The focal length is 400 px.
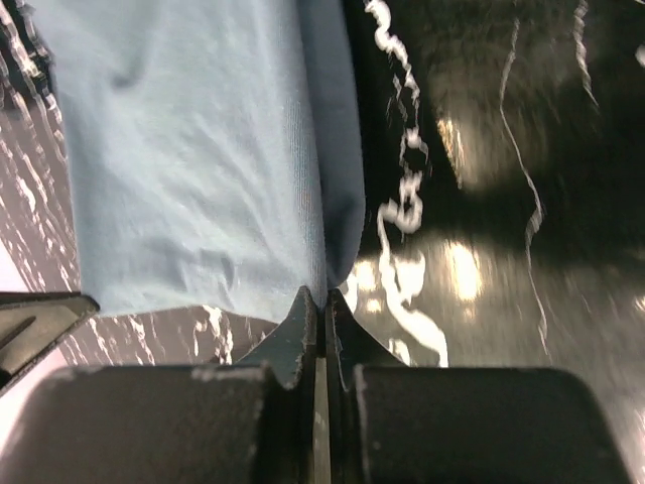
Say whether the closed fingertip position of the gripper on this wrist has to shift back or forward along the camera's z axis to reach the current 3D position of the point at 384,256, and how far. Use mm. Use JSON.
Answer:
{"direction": "forward", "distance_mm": 31}

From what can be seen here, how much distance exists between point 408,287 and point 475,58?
9.6 centimetres

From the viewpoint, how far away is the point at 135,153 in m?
0.251

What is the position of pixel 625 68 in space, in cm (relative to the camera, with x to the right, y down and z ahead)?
(8.2, -4.9, 10.7)

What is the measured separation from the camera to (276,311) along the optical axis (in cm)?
21.3

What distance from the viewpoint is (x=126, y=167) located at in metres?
0.260

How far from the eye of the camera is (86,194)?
0.283 metres

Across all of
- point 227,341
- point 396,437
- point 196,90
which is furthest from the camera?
point 227,341

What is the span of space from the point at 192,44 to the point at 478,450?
217mm

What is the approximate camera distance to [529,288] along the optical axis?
0.478 feet

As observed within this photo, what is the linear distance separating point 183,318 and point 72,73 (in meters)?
0.199

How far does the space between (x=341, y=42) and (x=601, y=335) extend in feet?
0.468

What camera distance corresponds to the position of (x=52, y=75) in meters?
0.305

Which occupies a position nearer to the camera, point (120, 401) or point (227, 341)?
point (120, 401)

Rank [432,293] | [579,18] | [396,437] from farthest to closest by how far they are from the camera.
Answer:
1. [432,293]
2. [579,18]
3. [396,437]

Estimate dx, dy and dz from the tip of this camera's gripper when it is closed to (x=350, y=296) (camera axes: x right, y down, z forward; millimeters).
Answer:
(14, 7, 54)

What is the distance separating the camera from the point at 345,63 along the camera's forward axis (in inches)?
6.01

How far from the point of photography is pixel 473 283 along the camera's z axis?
159mm

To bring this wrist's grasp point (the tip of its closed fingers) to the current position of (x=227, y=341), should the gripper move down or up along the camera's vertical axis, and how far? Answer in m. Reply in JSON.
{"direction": "down", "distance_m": 0.053}

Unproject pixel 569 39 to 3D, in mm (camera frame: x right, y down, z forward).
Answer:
(69, -59, 111)

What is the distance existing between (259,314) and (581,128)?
6.83 inches

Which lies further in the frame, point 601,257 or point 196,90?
point 196,90

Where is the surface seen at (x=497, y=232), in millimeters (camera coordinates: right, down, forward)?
(63, -5, 145)

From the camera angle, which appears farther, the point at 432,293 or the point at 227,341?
the point at 227,341

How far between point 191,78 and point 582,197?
18.5cm

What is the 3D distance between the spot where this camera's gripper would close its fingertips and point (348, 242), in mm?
36

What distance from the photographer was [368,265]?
7.41 inches
